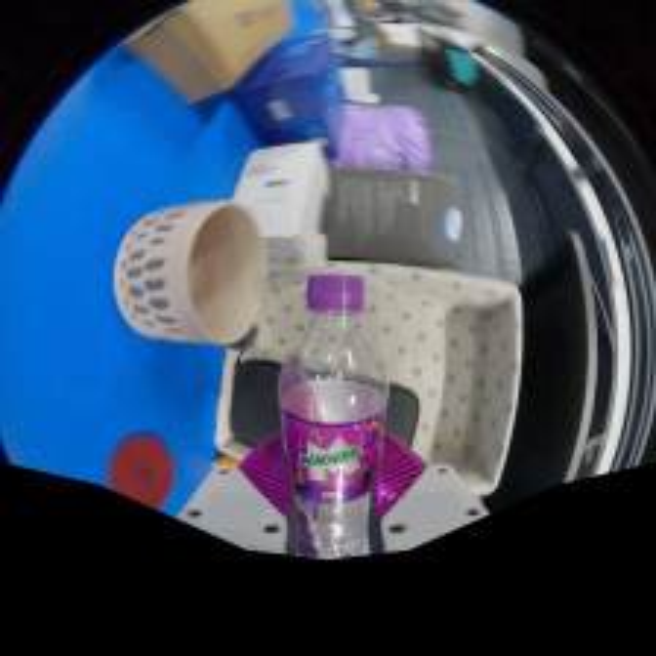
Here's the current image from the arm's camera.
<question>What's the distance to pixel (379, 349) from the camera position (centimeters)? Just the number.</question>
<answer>33.3</answer>
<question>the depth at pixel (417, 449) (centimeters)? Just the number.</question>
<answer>29.7</answer>
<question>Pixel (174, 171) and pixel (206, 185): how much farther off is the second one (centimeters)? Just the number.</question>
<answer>4.9</answer>
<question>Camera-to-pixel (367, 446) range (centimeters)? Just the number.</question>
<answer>10.1</answer>
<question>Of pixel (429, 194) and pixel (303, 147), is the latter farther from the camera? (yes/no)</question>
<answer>No</answer>
